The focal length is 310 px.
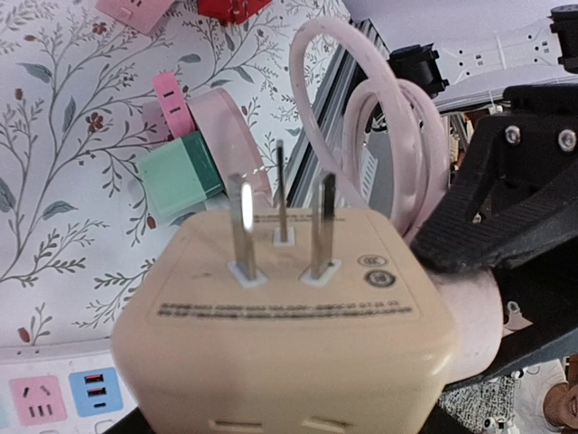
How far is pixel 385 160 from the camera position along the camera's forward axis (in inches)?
20.77

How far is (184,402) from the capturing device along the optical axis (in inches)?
1.51

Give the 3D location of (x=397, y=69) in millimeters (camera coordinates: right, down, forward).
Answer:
(179, -230, 435)

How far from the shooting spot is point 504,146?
3.45 inches

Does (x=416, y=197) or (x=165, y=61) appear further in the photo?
(x=165, y=61)

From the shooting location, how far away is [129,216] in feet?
0.71

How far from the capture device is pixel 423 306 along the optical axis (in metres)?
0.04

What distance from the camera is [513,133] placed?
0.08 m

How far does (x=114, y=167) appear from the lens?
20.9 cm

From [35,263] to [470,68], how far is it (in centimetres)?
54.5

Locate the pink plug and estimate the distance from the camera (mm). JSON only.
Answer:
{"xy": [470, 312], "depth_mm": 54}

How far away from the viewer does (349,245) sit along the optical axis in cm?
6.1

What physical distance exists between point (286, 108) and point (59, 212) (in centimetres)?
27.0

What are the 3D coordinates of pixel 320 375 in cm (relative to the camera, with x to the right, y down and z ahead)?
(0.4, 2.1, 3.6)

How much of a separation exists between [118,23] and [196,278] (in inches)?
10.68

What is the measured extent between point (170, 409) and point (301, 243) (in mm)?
39

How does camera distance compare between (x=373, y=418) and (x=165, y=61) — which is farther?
(x=165, y=61)

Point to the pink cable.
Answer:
(361, 127)

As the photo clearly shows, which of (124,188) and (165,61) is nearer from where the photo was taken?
(124,188)
